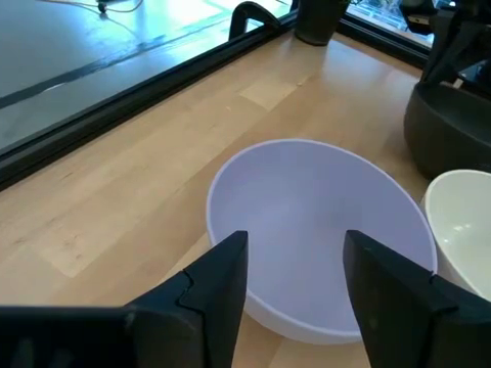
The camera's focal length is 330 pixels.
The bowl at x=297, y=190 closer than 40 cm to the fingertips?
A) Yes
B) No

A

